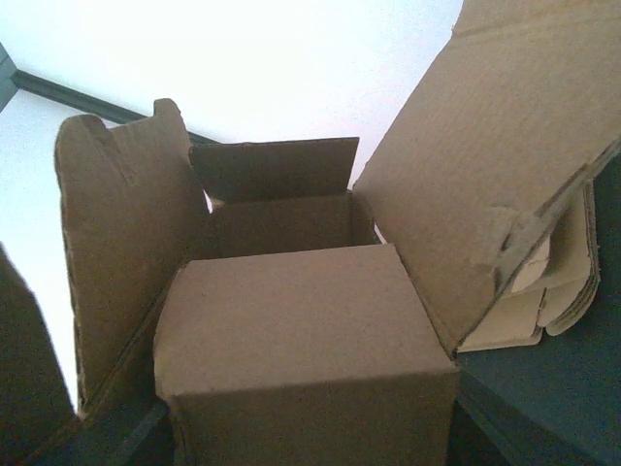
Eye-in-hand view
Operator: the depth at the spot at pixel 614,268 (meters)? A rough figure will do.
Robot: 0.36 meters.
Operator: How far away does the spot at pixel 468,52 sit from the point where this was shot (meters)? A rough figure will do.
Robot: 0.10 meters.
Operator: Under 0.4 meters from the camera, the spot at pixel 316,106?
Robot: No.
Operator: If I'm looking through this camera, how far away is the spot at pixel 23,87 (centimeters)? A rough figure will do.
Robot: 85 centimeters.
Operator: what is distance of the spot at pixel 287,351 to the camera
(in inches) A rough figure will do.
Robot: 3 inches.
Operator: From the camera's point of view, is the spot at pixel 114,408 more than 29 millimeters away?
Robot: Yes.
